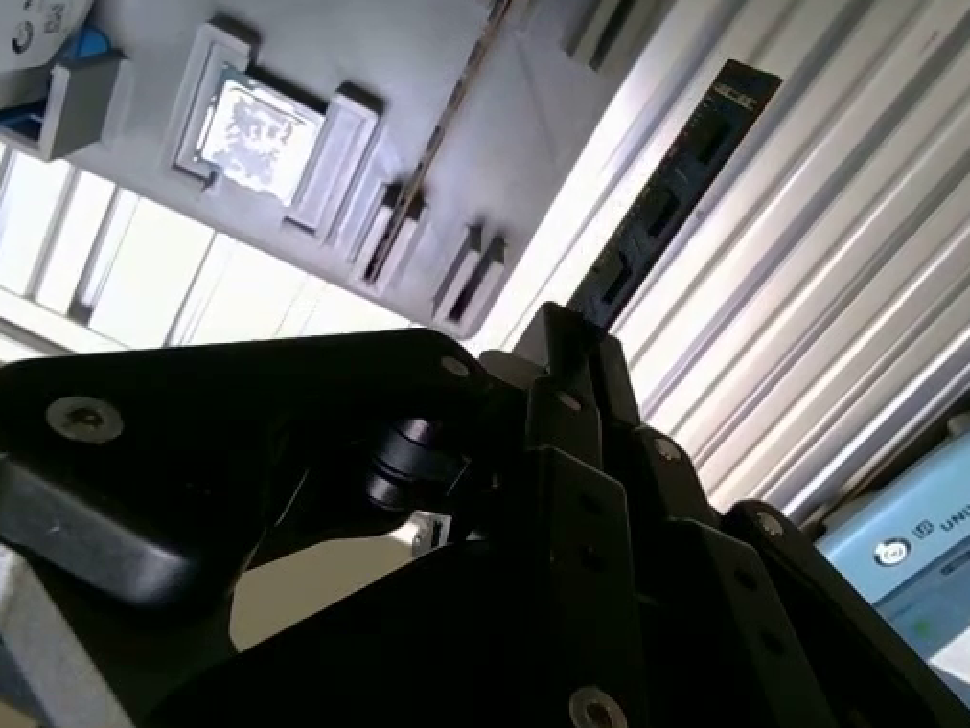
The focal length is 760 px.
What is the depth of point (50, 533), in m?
0.07
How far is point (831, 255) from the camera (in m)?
0.32
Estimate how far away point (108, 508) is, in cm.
6.7
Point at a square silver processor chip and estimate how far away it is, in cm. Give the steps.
Location: (259, 135)
Opposite edges: (207, 115), (309, 157)
Apparent size = sqrt((309 - 207)**2 + (157 - 115)**2) = 110 px
Actual size ~ 3.7 cm
Distance = focal length * actual size / apparent size = 760 * 3.7 / 110 = 25.6 cm
